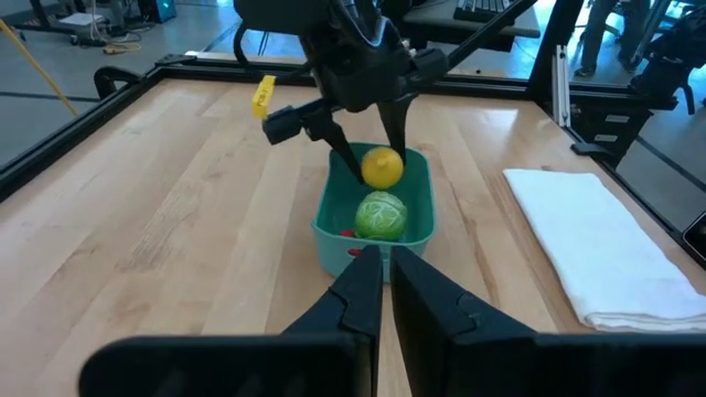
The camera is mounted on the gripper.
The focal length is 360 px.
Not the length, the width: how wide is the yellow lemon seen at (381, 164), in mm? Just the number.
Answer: 39
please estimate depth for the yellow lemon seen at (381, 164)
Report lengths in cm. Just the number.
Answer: 34.1
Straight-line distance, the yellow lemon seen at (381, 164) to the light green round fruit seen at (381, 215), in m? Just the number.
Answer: 0.051
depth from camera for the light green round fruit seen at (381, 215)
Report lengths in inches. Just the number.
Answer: 12.8
